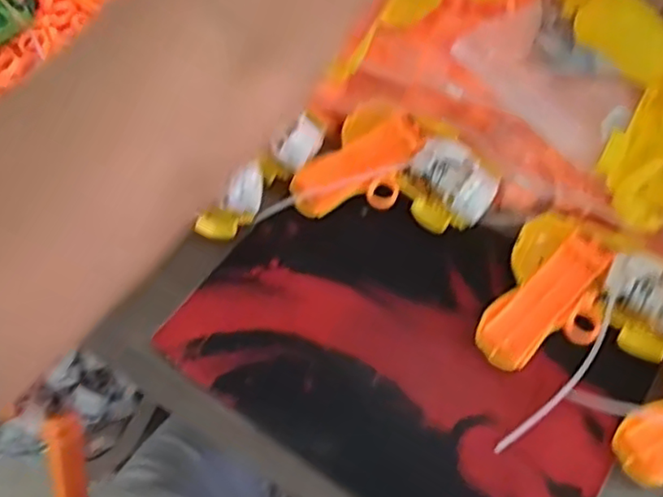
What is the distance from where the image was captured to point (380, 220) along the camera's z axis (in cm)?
51.5

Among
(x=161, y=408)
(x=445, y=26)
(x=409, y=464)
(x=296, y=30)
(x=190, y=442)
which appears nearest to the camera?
(x=296, y=30)

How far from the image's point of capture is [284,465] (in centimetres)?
44.9

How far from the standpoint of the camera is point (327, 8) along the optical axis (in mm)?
210

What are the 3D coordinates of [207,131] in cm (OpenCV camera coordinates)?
(-3.7, -3.5, 18.8)

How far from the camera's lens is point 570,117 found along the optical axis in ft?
1.547

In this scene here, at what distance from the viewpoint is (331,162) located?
20.20 inches

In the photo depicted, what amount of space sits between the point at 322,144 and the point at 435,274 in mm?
143

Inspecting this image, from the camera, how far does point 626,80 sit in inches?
18.03

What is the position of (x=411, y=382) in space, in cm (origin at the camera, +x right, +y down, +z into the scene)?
(6.0, 10.0, 47.0)

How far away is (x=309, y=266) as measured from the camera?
50.5cm

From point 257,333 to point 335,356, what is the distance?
62 millimetres

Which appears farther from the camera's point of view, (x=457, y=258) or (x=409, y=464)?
(x=457, y=258)

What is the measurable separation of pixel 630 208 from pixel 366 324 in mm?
210

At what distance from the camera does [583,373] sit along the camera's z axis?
0.448m

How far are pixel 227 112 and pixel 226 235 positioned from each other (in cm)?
31.5

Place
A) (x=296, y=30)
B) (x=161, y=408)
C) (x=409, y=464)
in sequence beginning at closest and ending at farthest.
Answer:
1. (x=296, y=30)
2. (x=409, y=464)
3. (x=161, y=408)

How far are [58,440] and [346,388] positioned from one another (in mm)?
316

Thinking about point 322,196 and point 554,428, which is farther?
point 322,196

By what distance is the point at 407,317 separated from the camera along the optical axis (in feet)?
1.621

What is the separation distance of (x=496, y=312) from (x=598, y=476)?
12.8cm

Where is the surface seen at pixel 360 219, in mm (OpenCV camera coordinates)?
(24, -24, 517)

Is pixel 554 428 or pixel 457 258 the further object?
pixel 457 258
